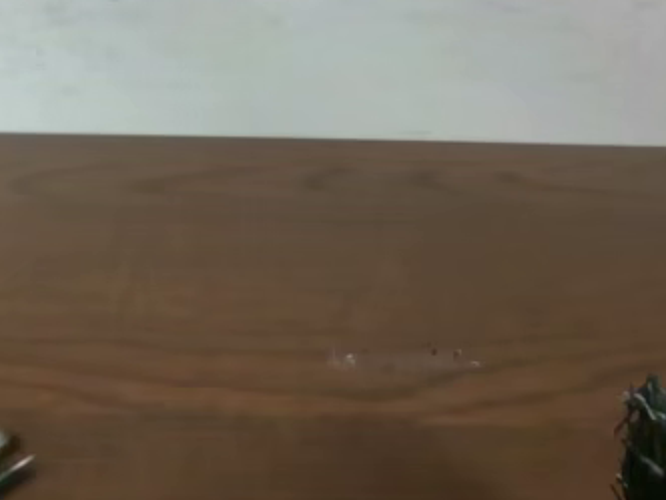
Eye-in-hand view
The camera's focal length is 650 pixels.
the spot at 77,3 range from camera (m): 0.539
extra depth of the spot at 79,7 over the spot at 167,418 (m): 0.224
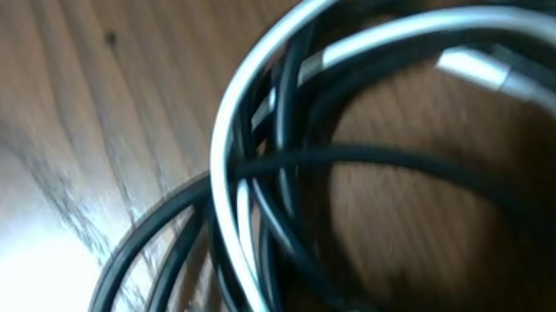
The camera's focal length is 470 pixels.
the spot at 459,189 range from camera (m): 0.123
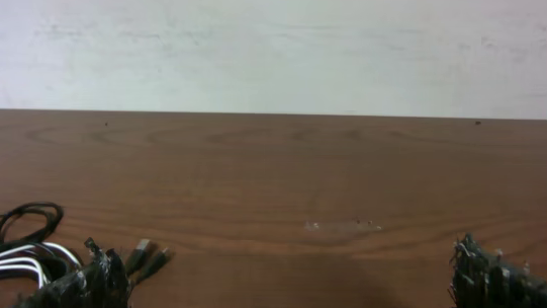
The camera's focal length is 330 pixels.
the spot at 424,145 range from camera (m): 0.501
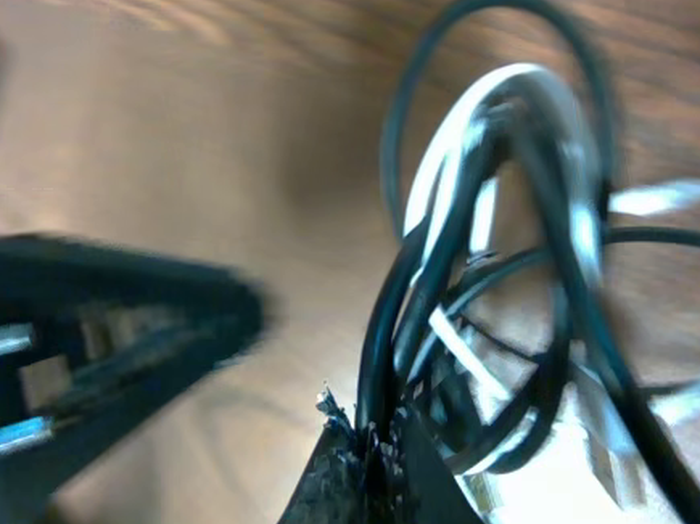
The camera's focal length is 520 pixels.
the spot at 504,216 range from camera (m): 0.229
